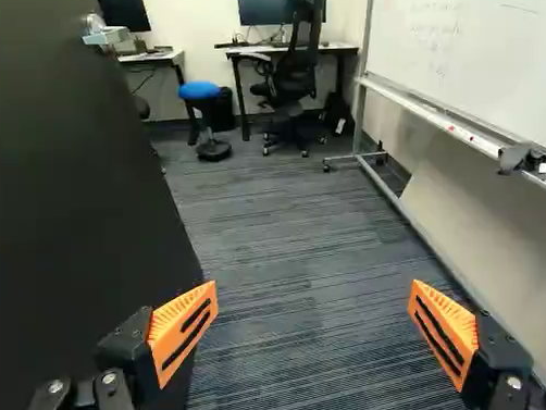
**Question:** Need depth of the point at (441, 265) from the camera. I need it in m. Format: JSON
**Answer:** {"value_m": 1.23}

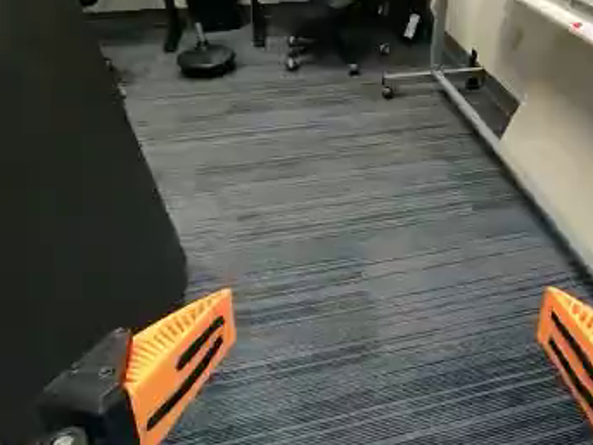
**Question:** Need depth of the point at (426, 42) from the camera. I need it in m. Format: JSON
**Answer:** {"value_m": 2.62}

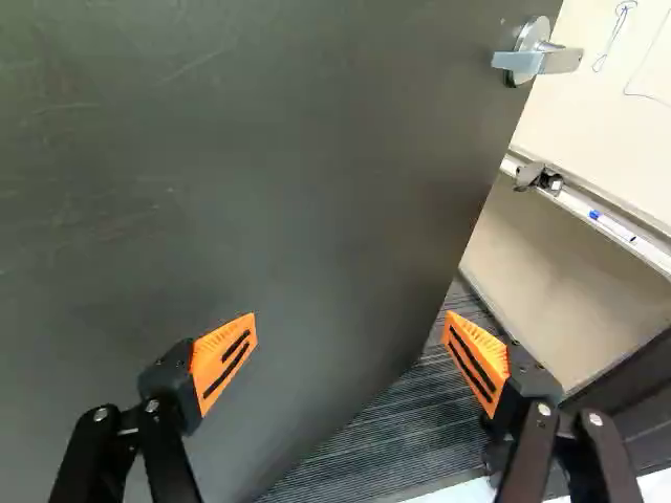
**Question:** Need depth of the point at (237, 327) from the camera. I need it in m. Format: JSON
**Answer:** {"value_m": 0.17}

